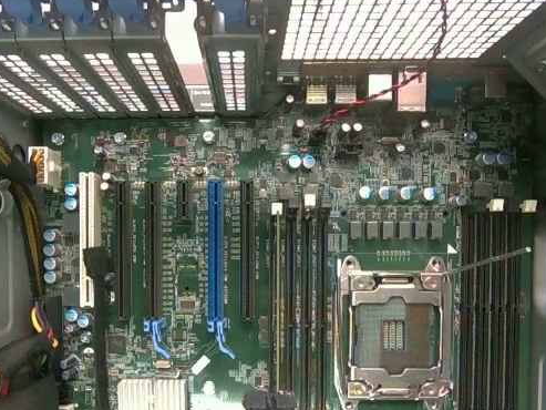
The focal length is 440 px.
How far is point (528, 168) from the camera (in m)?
0.283
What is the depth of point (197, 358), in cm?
29.1
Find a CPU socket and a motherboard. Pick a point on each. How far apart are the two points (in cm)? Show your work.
CPU socket: pixel (392, 325), depth: about 28.5 cm
Motherboard: pixel (287, 253), depth: about 28.5 cm
Offset in the image plane: about 8.4 cm
Depth offset = 28.5 - 28.5 = 0.0 cm
Straight-line distance = sqrt(offset in the image plane^2 + depth offset^2) = sqrt(8.4^2 + 0.0^2) = 8.4 cm
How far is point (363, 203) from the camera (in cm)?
28.6
